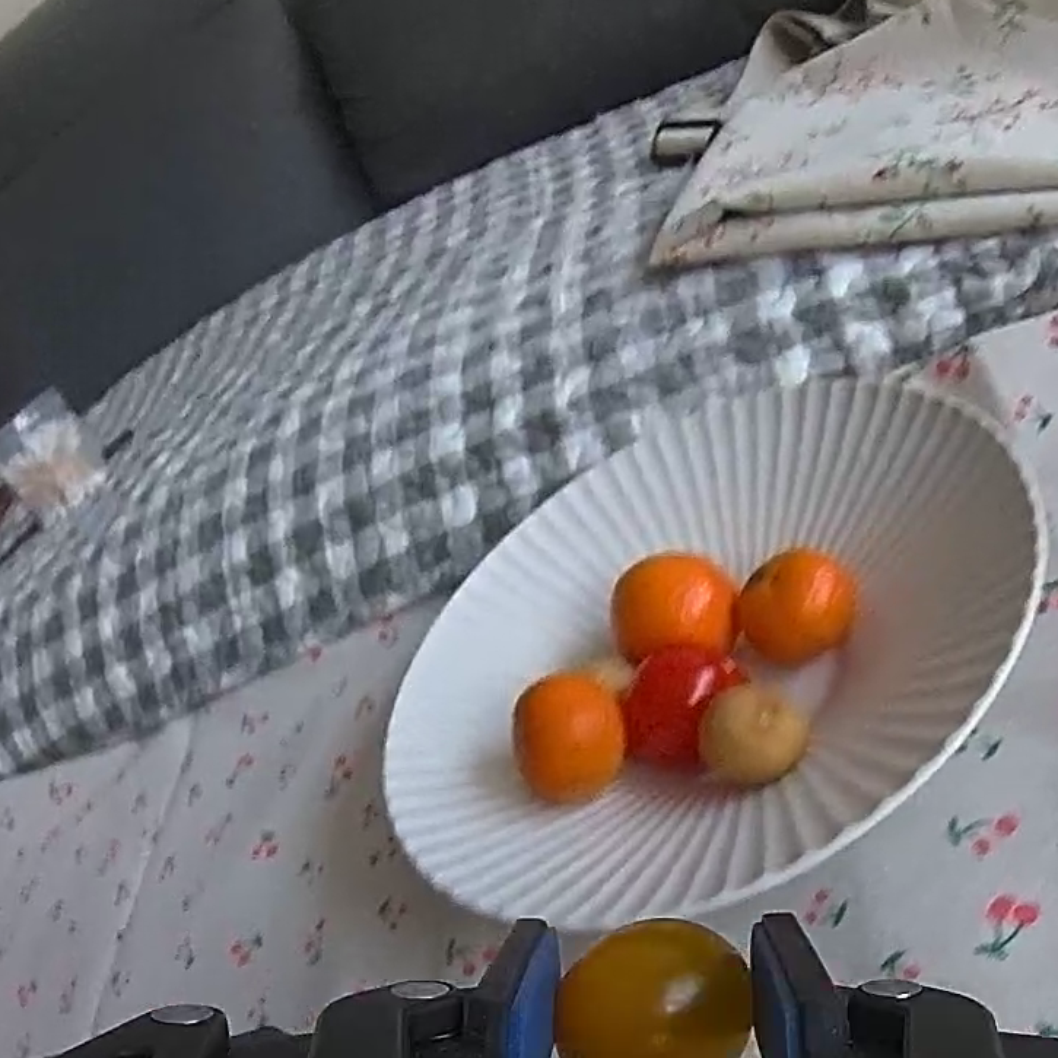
Before the grasp: does the small tan fruit near (749, 742) fit within a 0.013 m grip aperture? Answer yes or no.

no

Compute the depth of the small tan fruit near (749, 742) in camera coordinates.

0.285 m

Give the depth of the glossy red fruit near (676, 682) relative to the camera.

0.310 m

Tell me how far it is between the brownish-yellow round fruit near (653, 1019) and the glossy red fruit near (676, 682).

0.188 m

